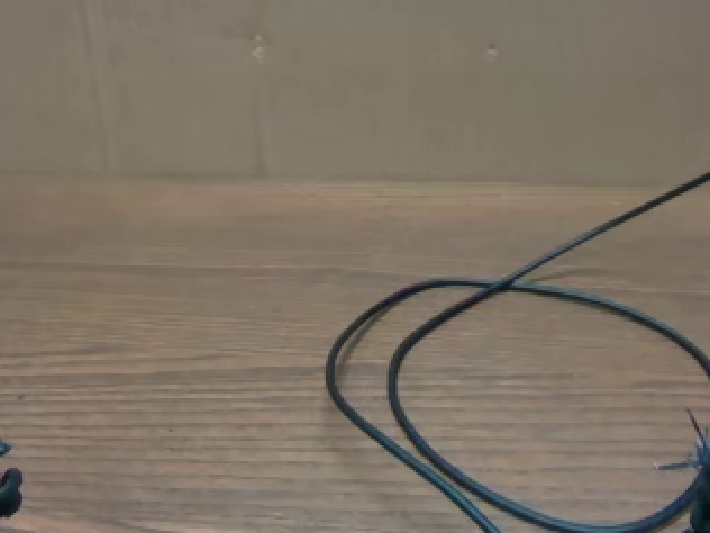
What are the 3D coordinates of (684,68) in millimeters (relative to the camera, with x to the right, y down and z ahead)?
(259, -156, 562)

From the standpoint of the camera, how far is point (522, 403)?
38.3cm

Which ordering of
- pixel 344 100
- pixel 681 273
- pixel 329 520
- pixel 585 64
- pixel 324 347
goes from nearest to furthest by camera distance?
pixel 329 520, pixel 324 347, pixel 681 273, pixel 585 64, pixel 344 100

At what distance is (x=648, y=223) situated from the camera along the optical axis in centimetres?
55.0

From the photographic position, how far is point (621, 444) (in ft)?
1.17

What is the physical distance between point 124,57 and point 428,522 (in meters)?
0.47

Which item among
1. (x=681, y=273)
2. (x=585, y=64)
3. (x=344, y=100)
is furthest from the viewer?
(x=344, y=100)

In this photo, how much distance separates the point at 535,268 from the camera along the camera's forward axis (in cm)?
49.7

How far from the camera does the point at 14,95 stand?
0.65 meters

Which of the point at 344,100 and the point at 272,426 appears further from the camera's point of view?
the point at 344,100

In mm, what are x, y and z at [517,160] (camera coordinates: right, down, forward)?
(138, -90, 616)

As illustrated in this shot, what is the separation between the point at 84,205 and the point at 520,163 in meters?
0.37

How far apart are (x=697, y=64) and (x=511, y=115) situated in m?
0.15

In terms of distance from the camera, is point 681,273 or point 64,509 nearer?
point 64,509

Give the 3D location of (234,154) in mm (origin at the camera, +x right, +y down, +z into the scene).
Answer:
(-107, -101, 646)

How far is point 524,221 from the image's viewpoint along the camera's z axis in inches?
22.01

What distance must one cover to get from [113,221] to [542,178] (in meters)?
0.36

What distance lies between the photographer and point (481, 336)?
0.43m

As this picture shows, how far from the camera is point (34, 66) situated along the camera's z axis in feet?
2.07

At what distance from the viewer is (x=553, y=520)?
1.041 ft

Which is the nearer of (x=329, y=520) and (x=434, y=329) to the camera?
(x=329, y=520)

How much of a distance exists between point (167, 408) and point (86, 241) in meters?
0.22

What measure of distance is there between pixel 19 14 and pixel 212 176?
0.705 feet
